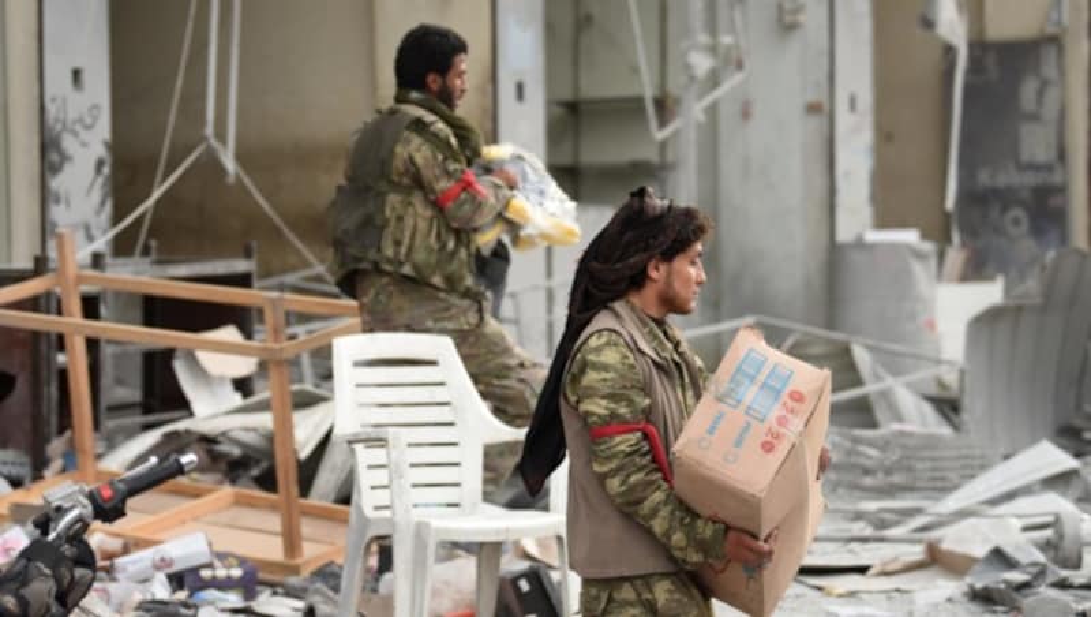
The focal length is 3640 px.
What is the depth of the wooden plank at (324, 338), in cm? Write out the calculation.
Opposite edges: (287, 341), (360, 323)
Real span ≈ 27.1 cm
Span in pixels = √((360 − 287)² + (341 − 323)²) = 75 px
Distance from the camera = focal length × real span / span in pixels = 3640 × 27.1 / 75 = 1315.3 cm
